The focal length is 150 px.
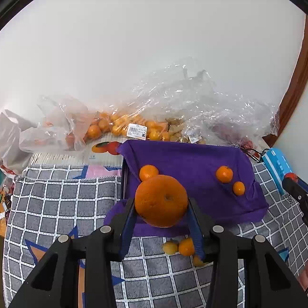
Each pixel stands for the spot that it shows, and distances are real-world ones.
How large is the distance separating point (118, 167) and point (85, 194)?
9.9cm

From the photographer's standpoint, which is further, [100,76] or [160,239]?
[100,76]

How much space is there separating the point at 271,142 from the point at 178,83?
0.583 meters

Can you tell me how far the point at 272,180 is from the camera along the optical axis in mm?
336

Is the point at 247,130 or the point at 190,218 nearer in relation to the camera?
the point at 190,218

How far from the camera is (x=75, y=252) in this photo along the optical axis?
0.059m

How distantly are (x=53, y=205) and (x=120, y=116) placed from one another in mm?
281

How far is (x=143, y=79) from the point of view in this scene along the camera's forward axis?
0.329 meters

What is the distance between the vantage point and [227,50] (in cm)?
32.3

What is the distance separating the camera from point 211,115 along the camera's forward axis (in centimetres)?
35.9

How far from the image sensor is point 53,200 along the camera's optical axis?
24.2 cm

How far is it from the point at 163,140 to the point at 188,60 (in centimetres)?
25.3

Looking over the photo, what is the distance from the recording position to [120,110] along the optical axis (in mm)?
374

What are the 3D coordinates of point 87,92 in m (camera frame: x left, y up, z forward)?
(0.204, 0.188, 0.385)

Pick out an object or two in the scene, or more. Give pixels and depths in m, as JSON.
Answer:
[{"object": "checked grey mat", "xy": [57, 201], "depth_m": 0.242}, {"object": "purple cloth", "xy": [187, 161], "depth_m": 0.361}]

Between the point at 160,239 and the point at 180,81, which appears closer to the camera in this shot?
the point at 160,239

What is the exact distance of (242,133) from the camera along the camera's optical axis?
0.371 meters

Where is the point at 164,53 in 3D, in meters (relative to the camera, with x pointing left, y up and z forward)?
(-0.026, 0.280, 0.335)
